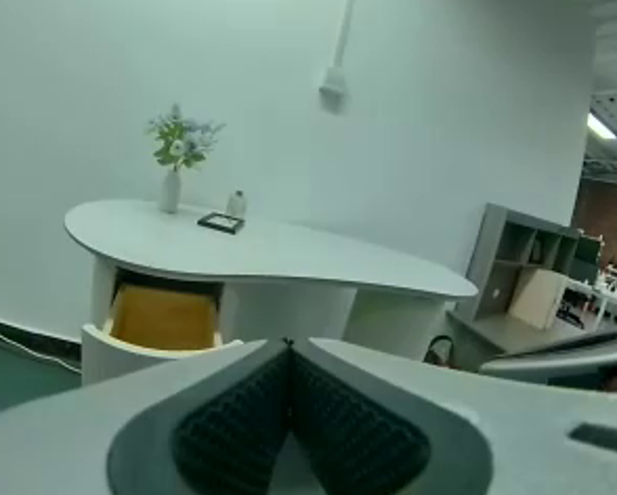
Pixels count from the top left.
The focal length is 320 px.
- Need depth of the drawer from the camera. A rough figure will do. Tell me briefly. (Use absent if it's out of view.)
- The drawer appears at a camera distance of 0.7 m.
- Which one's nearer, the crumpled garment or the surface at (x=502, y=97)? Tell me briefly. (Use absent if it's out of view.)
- absent
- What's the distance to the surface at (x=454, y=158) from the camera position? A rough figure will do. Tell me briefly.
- From where the picture was taken, the surface at (x=454, y=158) is about 1.4 m away.
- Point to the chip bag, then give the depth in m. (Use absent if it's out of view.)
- absent
